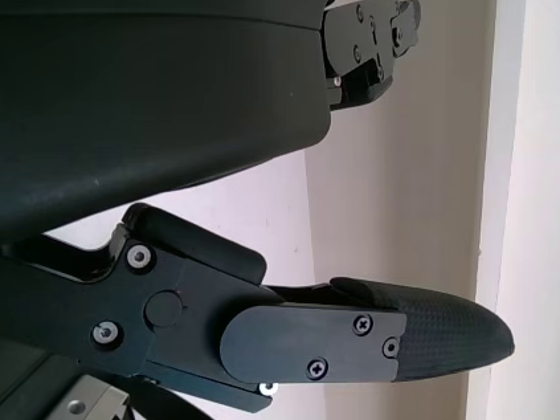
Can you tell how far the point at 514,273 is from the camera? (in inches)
26.5 in
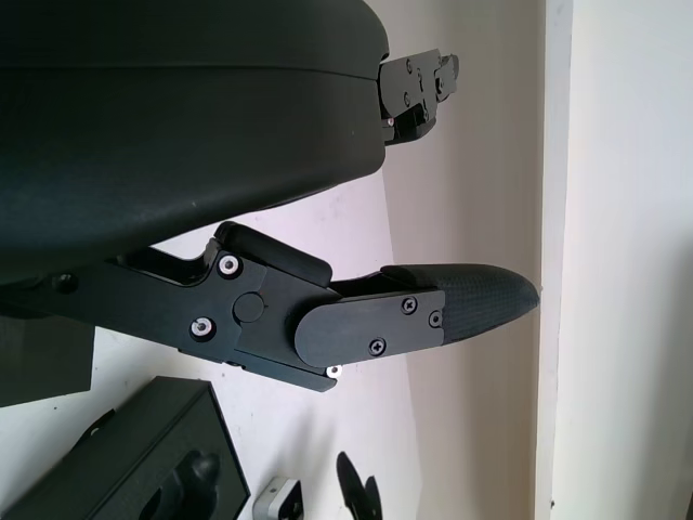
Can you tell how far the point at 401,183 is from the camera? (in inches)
23.0 in
